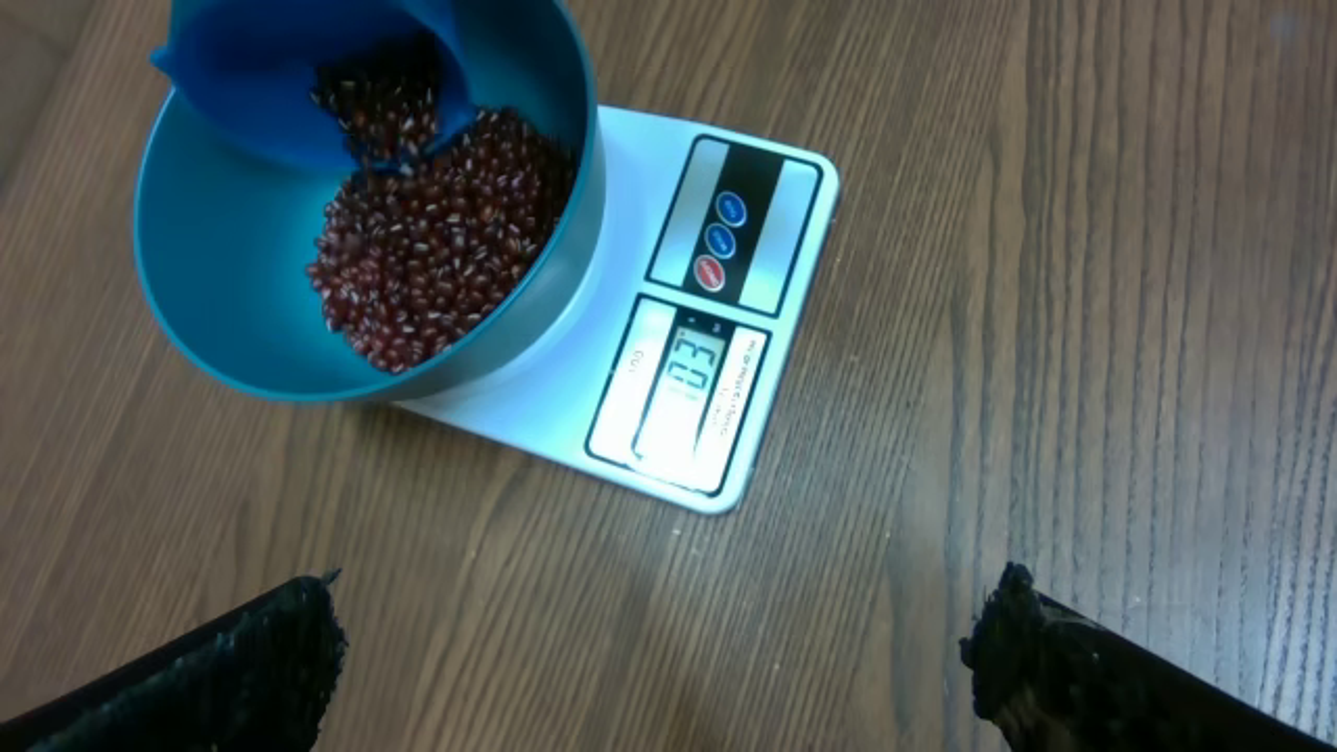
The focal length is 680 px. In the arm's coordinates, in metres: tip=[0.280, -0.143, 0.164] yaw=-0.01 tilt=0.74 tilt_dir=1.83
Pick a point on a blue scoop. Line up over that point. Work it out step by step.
Blue scoop: at (274, 84)
Where the gripper would land: (773, 575)
Offset right in the picture ≈ -0.174 m
Offset up in the picture ≈ 0.177 m
Picture right, in the arm's axes = (cos(yaw), sin(yaw)) = (cos(-0.01), sin(-0.01)) = (1.000, -0.010)
Picture up, in the arm's axes = (-sin(yaw), cos(yaw)) = (0.010, 1.000)
Move = offset right × picture right + offset up × picture up = -0.174 × (1.000, -0.010) + 0.177 × (0.010, 1.000) = (-0.172, 0.179) m
Goal = tip + move = (0.280, -0.143) + (-0.172, 0.179) = (0.108, 0.036) m
Distance to move = √((-0.172)² + 0.179²) = 0.248 m
Lined up to begin with (within 0.02 m)? 0.248 ≥ 0.02, so no
